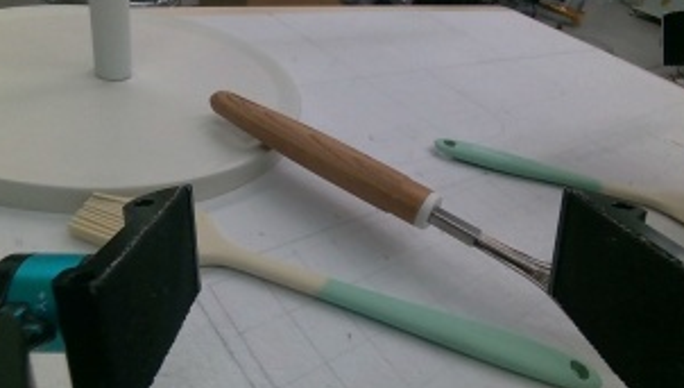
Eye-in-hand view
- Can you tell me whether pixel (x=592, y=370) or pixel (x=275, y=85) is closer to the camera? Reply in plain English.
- Comparing pixel (x=592, y=370) with pixel (x=275, y=85), the nearer to the camera is pixel (x=592, y=370).
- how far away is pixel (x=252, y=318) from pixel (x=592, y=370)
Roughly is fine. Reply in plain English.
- The segment joining pixel (x=592, y=370) and pixel (x=252, y=318) has a length of 13 centimeters.
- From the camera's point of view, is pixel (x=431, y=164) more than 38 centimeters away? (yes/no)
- no
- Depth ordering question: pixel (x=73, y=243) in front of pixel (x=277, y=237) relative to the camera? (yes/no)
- yes
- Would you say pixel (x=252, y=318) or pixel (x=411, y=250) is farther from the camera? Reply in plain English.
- Of pixel (x=252, y=318) and pixel (x=411, y=250), the one with the larger depth is pixel (x=411, y=250).
